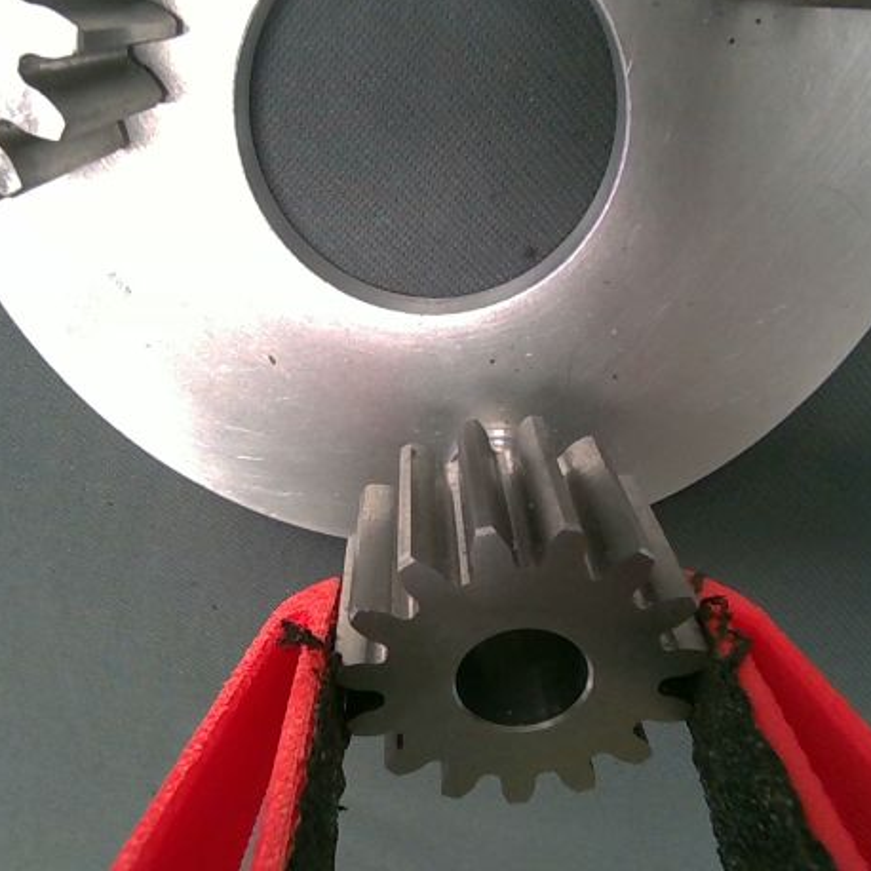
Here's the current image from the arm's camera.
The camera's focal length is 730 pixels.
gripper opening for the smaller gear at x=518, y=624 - 0.038 meters
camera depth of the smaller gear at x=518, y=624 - 0.077 meters
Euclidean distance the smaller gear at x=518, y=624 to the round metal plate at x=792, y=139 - 0.071 meters
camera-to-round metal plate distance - 0.094 meters
